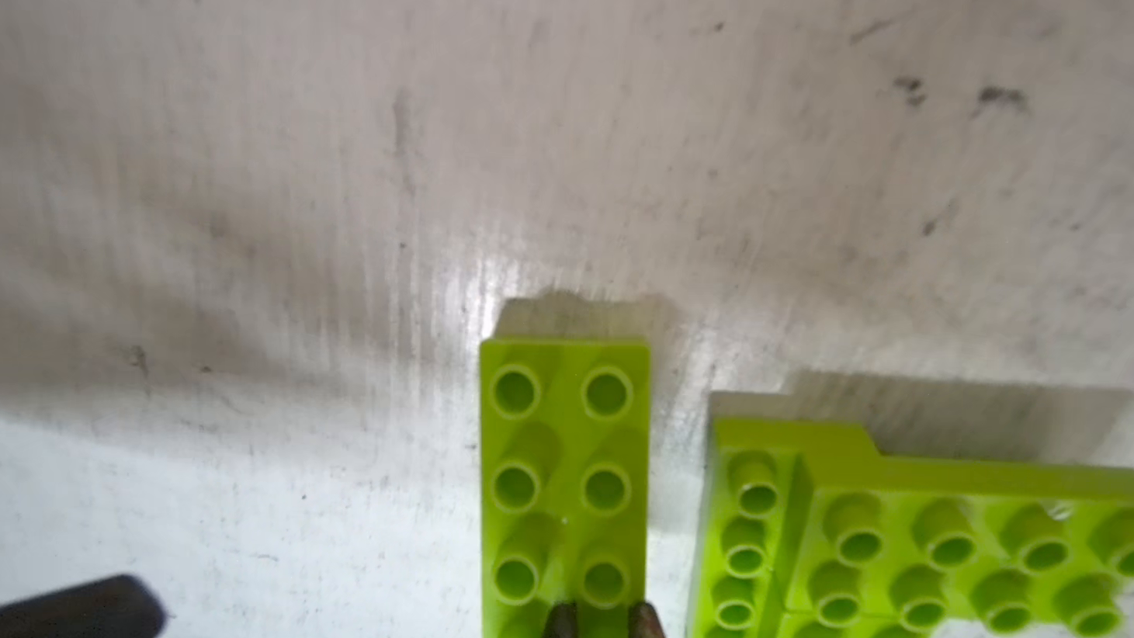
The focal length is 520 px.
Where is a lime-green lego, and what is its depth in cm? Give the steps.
Location: (566, 395)
Edges: (481, 514), (646, 514)
Apparent size = 646 − 481 = 165 px
Real size ≈ 3.1 cm
Distance = focal length × real size / apparent size = 520 × 3.1 / 165 = 9.8 cm
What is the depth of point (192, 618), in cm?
14.1
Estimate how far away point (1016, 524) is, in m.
0.10
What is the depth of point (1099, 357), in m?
0.10
